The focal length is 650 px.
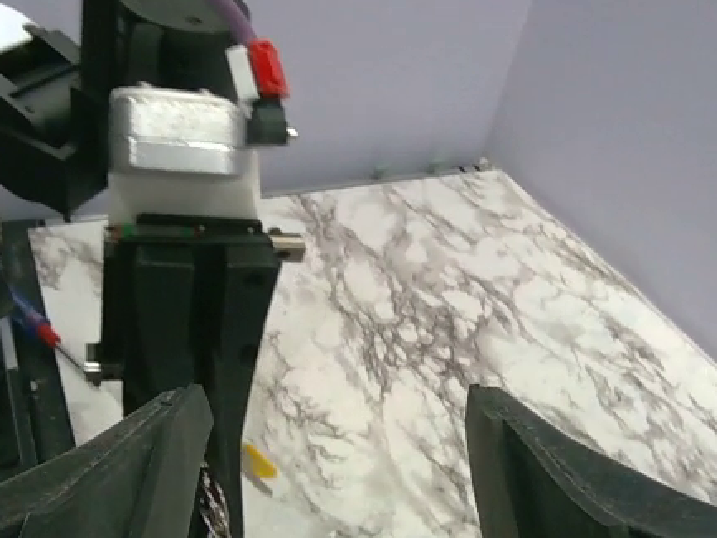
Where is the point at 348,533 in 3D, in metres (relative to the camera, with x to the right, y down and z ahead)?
(-0.008, 0.222, 0.529)

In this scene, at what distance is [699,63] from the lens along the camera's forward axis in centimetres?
75.9

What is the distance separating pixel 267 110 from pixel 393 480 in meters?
0.434

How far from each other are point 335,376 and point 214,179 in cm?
45.8

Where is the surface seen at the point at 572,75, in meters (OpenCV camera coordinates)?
(0.299, -0.270, 0.928)

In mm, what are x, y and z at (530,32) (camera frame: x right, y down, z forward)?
(255, -349, 986)

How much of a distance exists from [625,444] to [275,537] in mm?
372

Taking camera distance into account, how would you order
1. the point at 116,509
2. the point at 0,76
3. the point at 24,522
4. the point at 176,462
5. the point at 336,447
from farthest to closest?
1. the point at 336,447
2. the point at 0,76
3. the point at 176,462
4. the point at 116,509
5. the point at 24,522

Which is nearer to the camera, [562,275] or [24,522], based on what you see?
[24,522]

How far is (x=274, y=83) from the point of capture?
0.225 m

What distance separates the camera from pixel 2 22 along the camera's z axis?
34.3 centimetres

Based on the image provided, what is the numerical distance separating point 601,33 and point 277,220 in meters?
0.492

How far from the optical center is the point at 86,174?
1.086 feet

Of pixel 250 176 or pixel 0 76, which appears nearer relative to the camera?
pixel 250 176

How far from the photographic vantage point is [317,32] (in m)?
0.848

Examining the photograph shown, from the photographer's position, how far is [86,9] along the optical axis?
0.284m

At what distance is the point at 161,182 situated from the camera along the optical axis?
0.228 m

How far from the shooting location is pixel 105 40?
0.287 metres

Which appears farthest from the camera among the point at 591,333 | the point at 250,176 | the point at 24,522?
the point at 591,333

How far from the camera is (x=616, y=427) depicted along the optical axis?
67.0 centimetres

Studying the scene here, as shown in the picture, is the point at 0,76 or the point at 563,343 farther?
the point at 563,343

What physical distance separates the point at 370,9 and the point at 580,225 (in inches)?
16.68

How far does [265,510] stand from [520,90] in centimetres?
75.9
